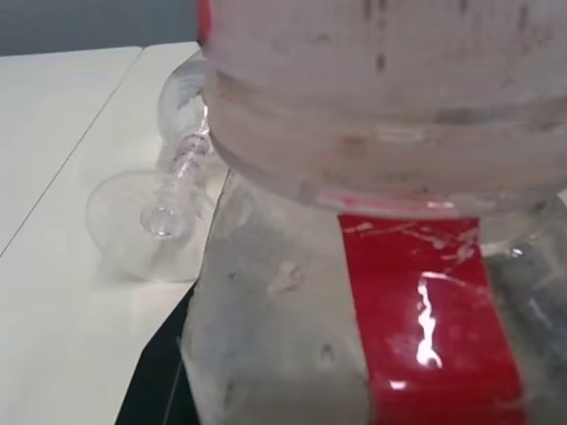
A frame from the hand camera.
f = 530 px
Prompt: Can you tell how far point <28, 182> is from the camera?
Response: The camera is separated from point <28, 182> by 37.4 centimetres.

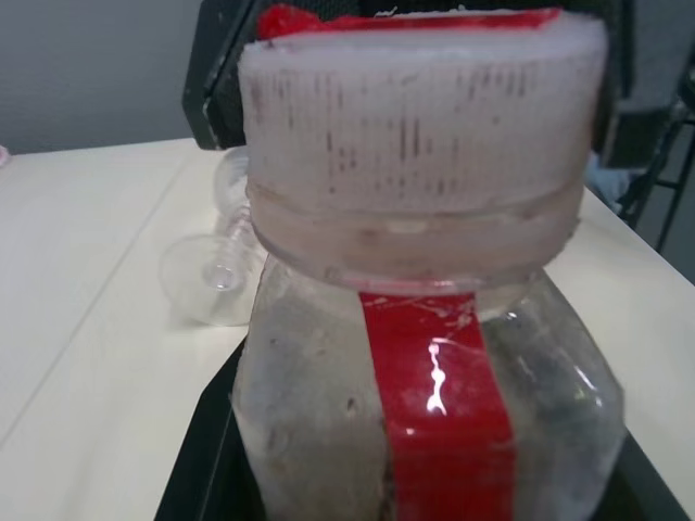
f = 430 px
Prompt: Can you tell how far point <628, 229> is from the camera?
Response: The camera is separated from point <628, 229> by 31.4 centimetres.

